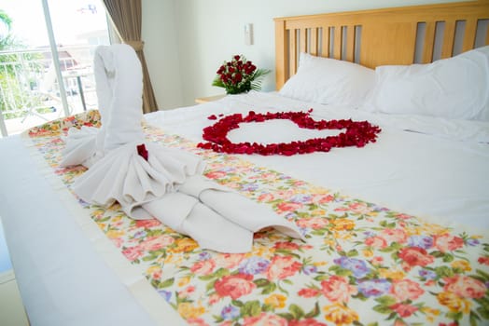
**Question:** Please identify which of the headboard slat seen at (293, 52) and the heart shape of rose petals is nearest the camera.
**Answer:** The heart shape of rose petals.

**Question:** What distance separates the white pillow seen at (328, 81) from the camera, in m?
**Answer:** 2.77 m.

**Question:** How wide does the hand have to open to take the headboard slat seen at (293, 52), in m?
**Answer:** 0.04 m.

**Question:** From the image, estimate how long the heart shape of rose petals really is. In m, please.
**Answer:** 0.80 m.

